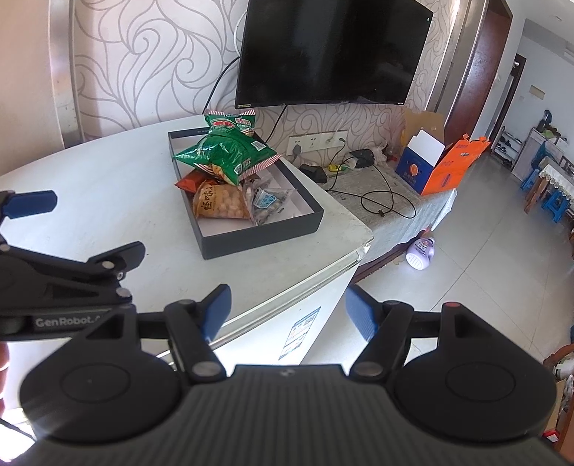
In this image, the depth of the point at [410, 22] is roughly 0.820 m.
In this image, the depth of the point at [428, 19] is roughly 0.849 m.
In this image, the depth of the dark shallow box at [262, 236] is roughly 0.354 m.
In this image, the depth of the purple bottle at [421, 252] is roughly 1.590 m.
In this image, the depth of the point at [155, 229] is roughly 0.355 m.
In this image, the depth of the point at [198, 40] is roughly 0.593 m.
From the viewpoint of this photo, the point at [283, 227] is 0.363 m away.
